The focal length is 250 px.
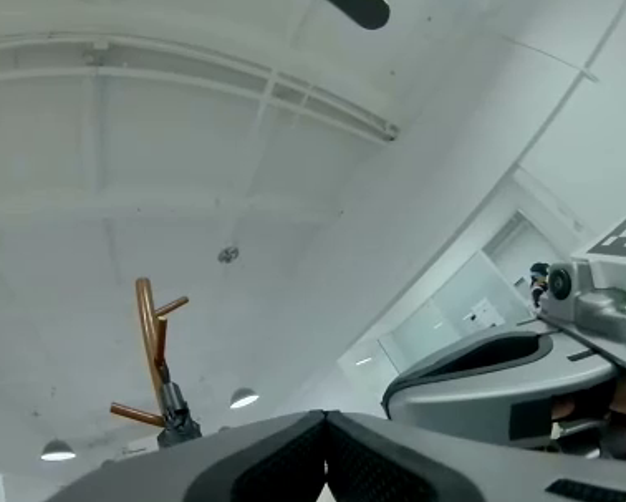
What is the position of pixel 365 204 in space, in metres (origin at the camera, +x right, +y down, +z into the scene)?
(0.631, -0.575, 3.022)

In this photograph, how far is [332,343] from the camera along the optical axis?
3419 millimetres

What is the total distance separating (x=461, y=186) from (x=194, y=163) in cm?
249.0

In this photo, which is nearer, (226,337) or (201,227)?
(201,227)

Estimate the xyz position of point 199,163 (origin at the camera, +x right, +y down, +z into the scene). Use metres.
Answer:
(-1.035, -0.826, 2.185)

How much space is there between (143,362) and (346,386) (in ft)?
11.80

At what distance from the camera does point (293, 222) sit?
320.9cm

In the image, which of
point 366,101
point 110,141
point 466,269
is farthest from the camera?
point 466,269

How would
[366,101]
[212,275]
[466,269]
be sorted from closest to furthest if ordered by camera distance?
1. [366,101]
2. [212,275]
3. [466,269]

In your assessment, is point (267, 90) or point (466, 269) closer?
point (267, 90)

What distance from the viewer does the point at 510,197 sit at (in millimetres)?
3233

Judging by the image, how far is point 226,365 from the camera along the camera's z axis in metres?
4.39

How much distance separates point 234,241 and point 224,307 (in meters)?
1.30

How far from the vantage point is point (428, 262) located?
2473 millimetres

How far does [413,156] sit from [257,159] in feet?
5.31

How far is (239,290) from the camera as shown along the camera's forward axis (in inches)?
140.92

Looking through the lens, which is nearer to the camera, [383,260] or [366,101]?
[366,101]

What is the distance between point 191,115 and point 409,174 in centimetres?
216.9

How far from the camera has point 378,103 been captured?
2.34m

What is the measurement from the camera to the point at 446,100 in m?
2.25

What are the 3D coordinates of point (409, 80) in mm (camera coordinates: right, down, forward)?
(972, -1803, 2297)

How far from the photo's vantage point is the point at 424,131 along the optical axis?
2.45m

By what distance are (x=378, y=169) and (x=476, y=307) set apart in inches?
115.46
